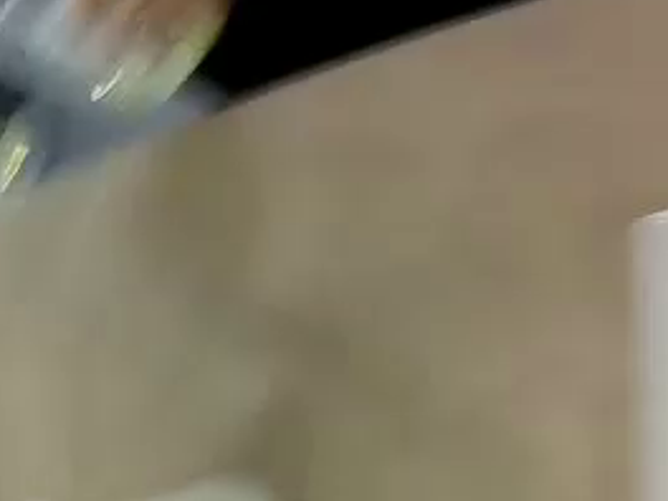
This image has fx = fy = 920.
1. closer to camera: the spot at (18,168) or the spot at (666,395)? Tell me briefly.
The spot at (666,395), it seems.
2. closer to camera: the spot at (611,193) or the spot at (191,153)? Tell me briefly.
The spot at (611,193), it seems.
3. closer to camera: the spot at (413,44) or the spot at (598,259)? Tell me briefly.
The spot at (598,259), it seems.
